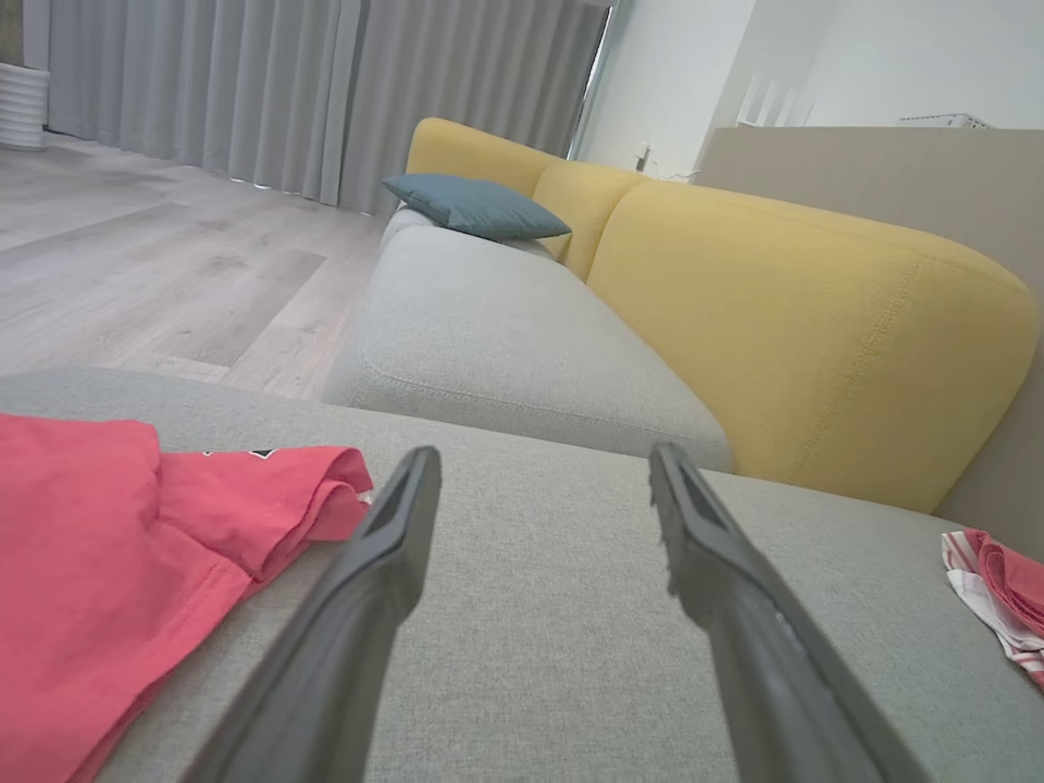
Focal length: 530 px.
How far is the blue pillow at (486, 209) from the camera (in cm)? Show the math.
Actual size: about 64.9 cm
Edge pixels: (384, 182), (569, 231)
Size in pixels = sqrt((569 - 384)^2 + (231 - 182)^2) = 191 px
Depth = focal length * actual size / size in pixels = 530 * 64.9 / 191 = 180.1 cm
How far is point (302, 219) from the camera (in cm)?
279.1
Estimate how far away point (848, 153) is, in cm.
116.8
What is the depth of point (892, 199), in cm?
103.3
